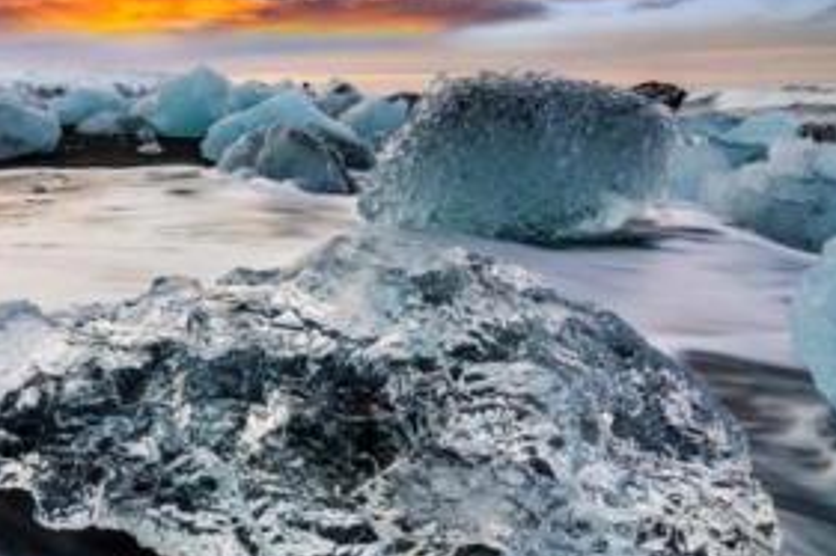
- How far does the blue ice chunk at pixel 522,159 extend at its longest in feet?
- 3.5 ft
